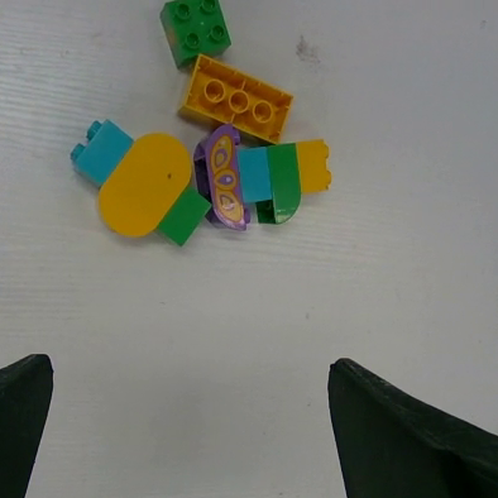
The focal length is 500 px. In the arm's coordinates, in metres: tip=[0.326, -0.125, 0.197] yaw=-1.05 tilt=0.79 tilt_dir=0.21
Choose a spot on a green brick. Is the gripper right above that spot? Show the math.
Green brick: at (194, 24)
Spot straight below the gripper: (116, 299)
Offset right in the picture ~ 0.044 m
Offset up in the picture ~ 0.161 m
Picture right, in the arm's axes = (cos(yaw), sin(yaw)) = (cos(-1.05), sin(-1.05)) = (0.498, -0.867)
Picture up, in the arm's axes = (-sin(yaw), cos(yaw)) = (0.867, 0.498)
Move = offset right * picture right + offset up * picture up = 0.044 * (0.498, -0.867) + 0.161 * (0.867, 0.498) = (0.161, 0.042) m
Goal = tip + move = (0.326, -0.125) + (0.161, 0.042) = (0.487, -0.083) m
Length of the move = sqrt(0.161**2 + 0.042**2) = 0.166 m
Lined up (within 0.02 m)? 0.166 >= 0.02, so no
